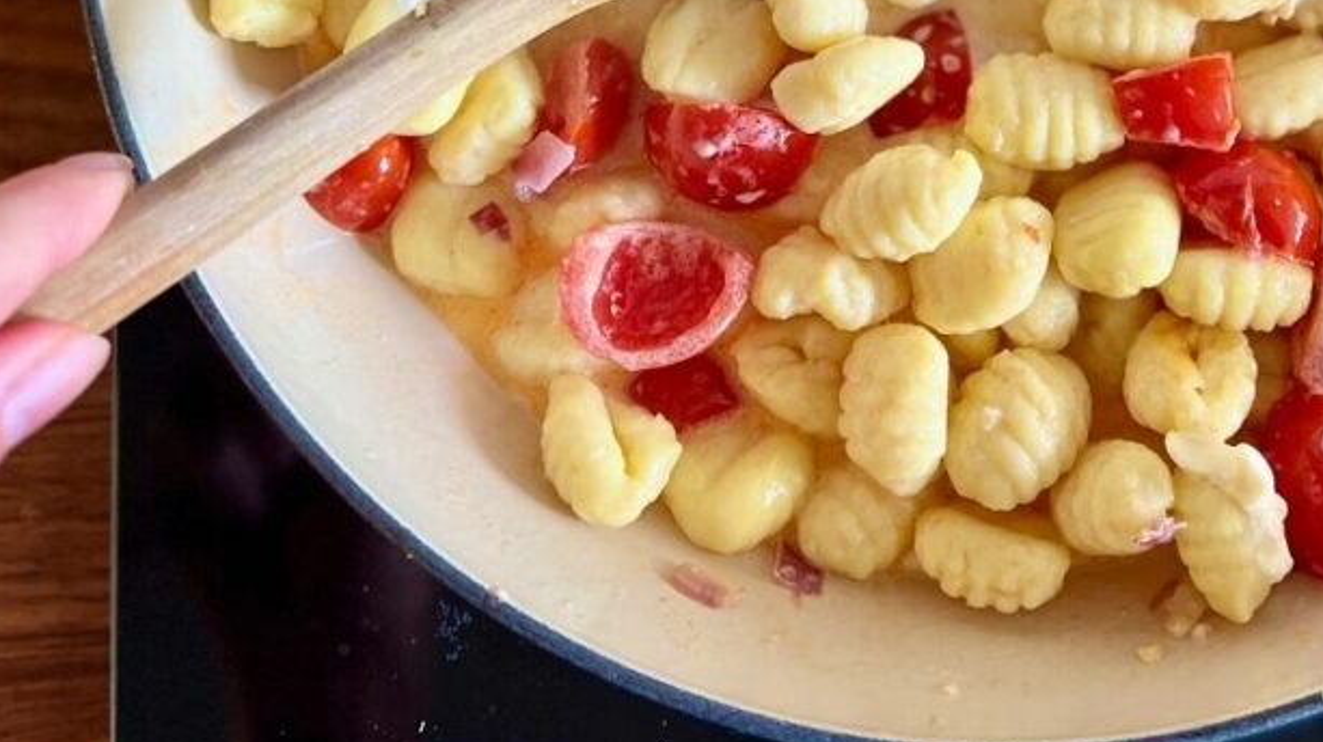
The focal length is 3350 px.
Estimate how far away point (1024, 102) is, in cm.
53.8
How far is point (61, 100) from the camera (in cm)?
57.6
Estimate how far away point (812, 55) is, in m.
0.545
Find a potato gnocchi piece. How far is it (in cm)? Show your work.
Pixel: (1229, 523)
Opposite edges: (1203, 434), (1252, 615)
Size in the image = √((1252 - 1203)² + (615 - 434)²) = 188 px
Physical size ≈ 2.9 cm
Distance = focal length × physical size / size in the image = 3350 × 2.9 / 188 = 51.7 cm
